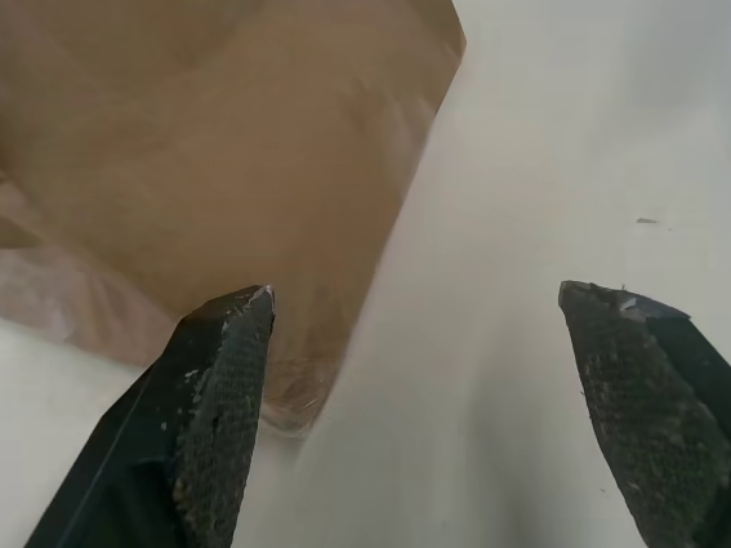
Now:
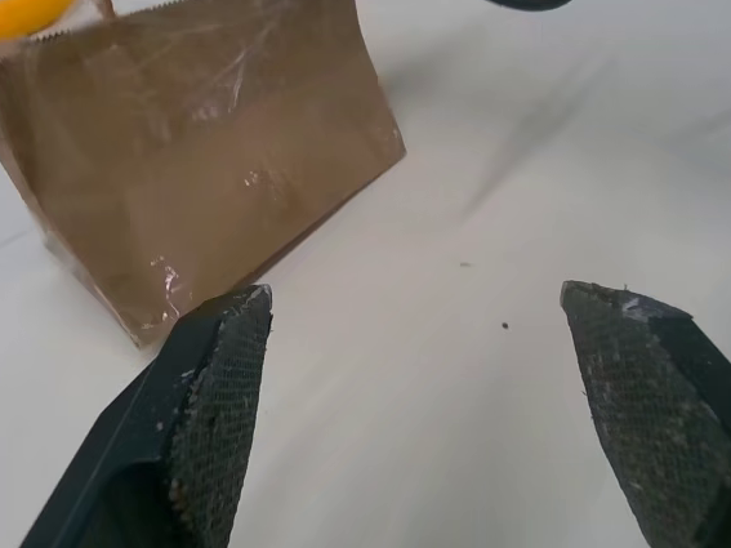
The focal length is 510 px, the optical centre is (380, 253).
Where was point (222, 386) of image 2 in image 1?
on the gripper
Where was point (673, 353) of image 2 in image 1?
on the gripper
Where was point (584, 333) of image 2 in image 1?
on the gripper
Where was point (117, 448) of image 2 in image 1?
on the gripper
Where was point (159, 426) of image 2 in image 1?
on the gripper
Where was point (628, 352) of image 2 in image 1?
on the gripper
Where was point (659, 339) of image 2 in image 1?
on the gripper
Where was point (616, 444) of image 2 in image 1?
on the gripper
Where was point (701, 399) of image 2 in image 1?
on the gripper
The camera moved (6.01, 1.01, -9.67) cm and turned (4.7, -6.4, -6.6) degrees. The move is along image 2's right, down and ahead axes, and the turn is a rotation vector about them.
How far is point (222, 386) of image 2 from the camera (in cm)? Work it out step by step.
Match in image 1: it moves with the camera, so can't triangulate
Depth by eye ≈ 7.1 cm
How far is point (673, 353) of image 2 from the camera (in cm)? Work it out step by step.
Match in image 1: it moves with the camera, so can't triangulate
Depth by eye ≈ 6.8 cm
